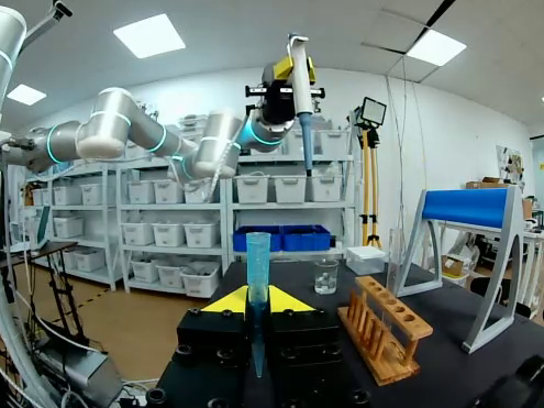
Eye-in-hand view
[request] Depth estimate for pixel (426, 305), please.
[1] 42 centimetres
[2] 82 centimetres
[reply] 1
[request] What distance separates pixel (282, 131) from the camera?
[1] 98 centimetres
[2] 50 centimetres
[3] 191 centimetres
[reply] 2
[request] What's the depth of pixel (379, 152) in this frame?
[1] 132 centimetres
[2] 255 centimetres
[reply] 2
[request] checking depth order, pixel (350, 258) or pixel (289, 258) nearer the camera?
[1] pixel (289, 258)
[2] pixel (350, 258)
[reply] 2
[request] Estimate the camera's range to pixel (89, 332).
[1] 116 centimetres
[2] 34 centimetres
[3] 63 centimetres
[reply] 1
[request] Checking: how far is pixel (339, 242) from my camera right now?
[1] 213 centimetres
[2] 120 centimetres
[reply] 1
[request] Between pixel (339, 242) and pixel (379, 152), what's the distance?
[1] 33 centimetres
[2] 126 centimetres
[3] 65 centimetres
[reply] 2
